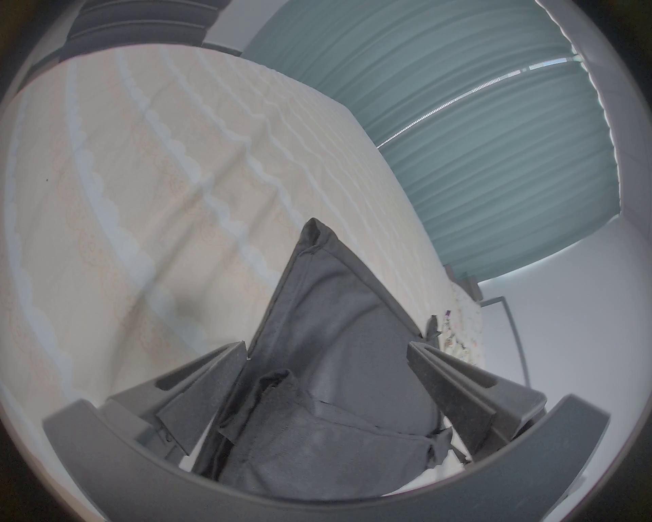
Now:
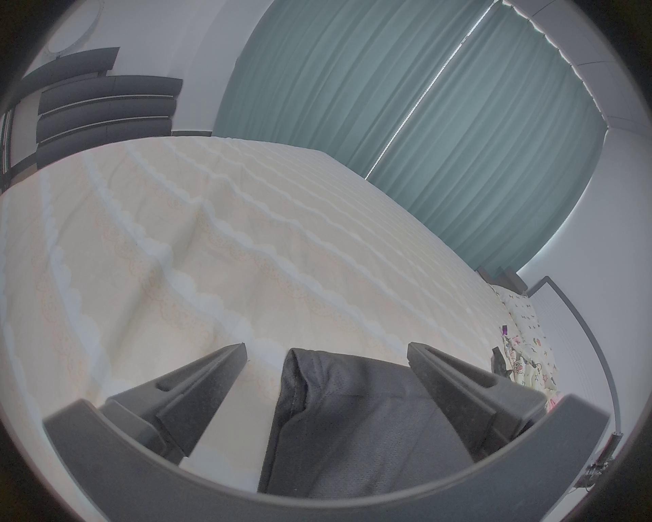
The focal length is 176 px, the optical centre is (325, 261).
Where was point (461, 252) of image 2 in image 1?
[436, 245]
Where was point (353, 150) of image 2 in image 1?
[375, 116]
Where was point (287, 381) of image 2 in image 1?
[305, 237]
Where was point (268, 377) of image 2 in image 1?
[296, 231]
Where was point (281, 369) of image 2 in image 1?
[303, 231]
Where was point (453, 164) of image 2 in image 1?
[459, 167]
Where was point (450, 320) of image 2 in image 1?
[403, 272]
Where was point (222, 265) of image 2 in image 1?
[276, 165]
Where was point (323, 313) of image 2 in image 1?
[328, 216]
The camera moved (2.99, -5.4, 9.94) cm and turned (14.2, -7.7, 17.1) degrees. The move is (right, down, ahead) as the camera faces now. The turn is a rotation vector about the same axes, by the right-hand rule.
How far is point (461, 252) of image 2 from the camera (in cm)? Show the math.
In image 1: (436, 245)
Lens distortion: too large to triangulate
Depth: about 137.5 cm
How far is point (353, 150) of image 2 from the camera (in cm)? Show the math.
In image 1: (375, 116)
Lens distortion: too large to triangulate
Depth: about 128.9 cm
